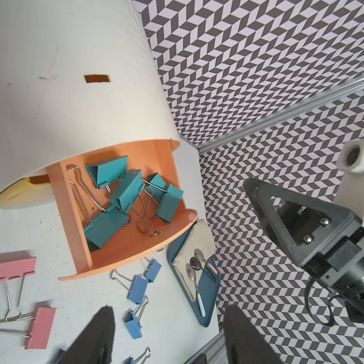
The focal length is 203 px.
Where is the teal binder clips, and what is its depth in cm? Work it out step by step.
Position in the image: (125, 189)
Opposite edges: (116, 207), (140, 169)
Span in pixels = √((140 - 116)² + (207 - 169)²) = 45 px
Physical span ≈ 5.6 cm
Depth = focal length × physical span / span in pixels = 203 × 5.6 / 45 = 25.3 cm
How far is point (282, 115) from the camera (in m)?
0.794
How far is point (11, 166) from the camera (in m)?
0.180
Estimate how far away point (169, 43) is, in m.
0.492
